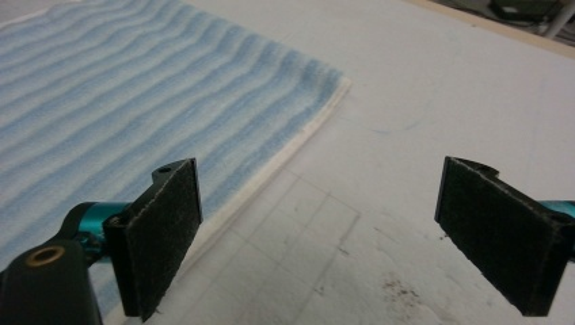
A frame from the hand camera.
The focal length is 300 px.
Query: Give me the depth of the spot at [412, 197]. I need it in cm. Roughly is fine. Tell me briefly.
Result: The spot at [412, 197] sits 17 cm from the camera.
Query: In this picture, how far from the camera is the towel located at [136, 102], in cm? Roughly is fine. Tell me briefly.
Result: From the lens, the towel located at [136, 102] is about 20 cm away.
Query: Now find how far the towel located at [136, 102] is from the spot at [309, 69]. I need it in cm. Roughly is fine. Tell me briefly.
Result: From the spot at [309, 69] to the towel located at [136, 102] it is 13 cm.
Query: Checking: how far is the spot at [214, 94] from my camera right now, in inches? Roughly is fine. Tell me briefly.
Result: The depth of the spot at [214, 94] is 8 in.
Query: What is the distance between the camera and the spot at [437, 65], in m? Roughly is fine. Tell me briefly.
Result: From the viewpoint of this photo, the spot at [437, 65] is 0.25 m away.
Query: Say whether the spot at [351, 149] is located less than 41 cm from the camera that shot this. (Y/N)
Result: Y
